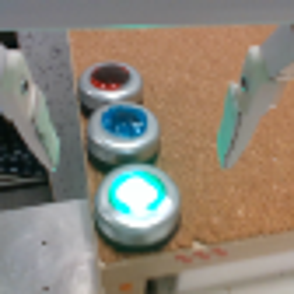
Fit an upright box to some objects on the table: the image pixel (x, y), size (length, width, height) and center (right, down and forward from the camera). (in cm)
1. silver round push button: [134, 204], [6.5, 6.2, 4.0], [-0.8, 5.0, 30.0] cm
2. silver round push button: [117, 134], [6.6, 5.9, 4.5], [-2.3, -0.5, 35.0] cm

